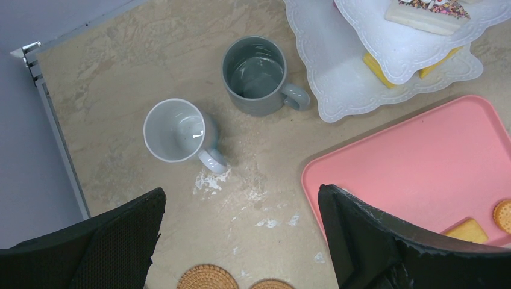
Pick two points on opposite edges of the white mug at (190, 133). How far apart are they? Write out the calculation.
Physical size ≈ 10.6 cm
Edges: (144, 123), (217, 140)
Size in pixels = √((217 − 144)² + (140 − 123)²) = 75 px
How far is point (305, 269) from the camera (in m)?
0.41
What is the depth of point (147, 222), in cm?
12.2
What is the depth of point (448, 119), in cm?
39.4
